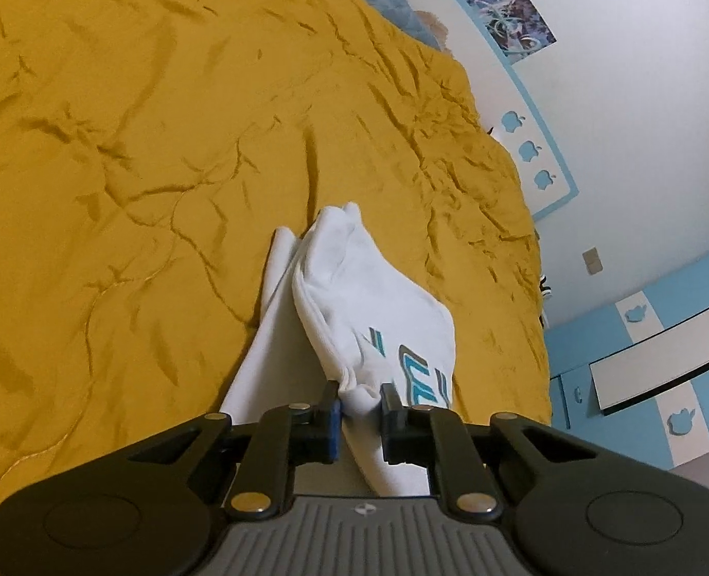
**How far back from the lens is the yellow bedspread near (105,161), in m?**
about 0.207 m

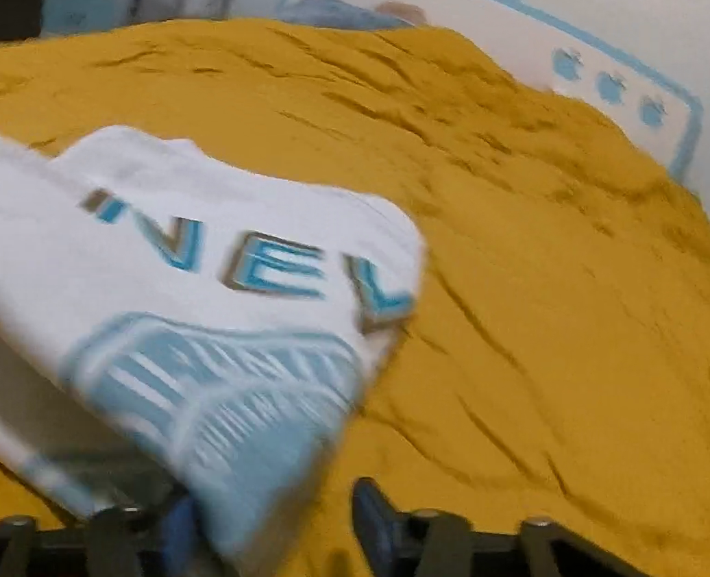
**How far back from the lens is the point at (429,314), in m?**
about 0.363 m

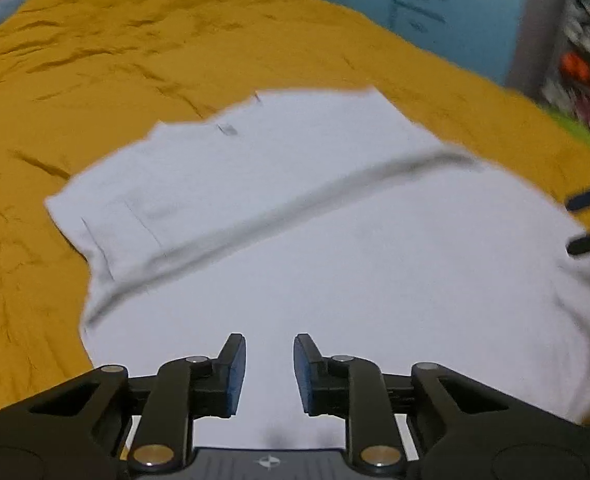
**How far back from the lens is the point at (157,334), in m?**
about 0.274 m

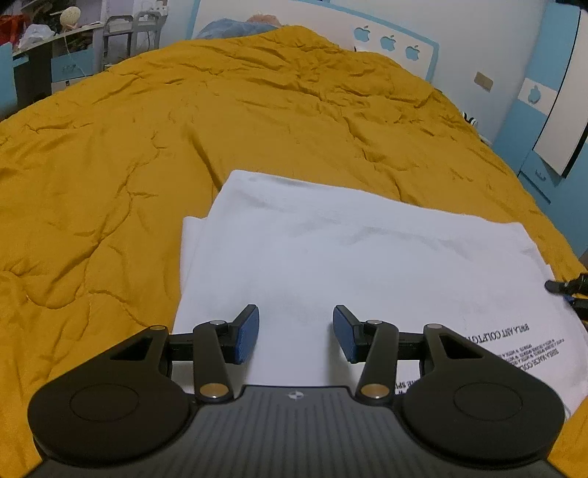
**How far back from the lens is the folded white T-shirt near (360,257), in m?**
about 0.217 m

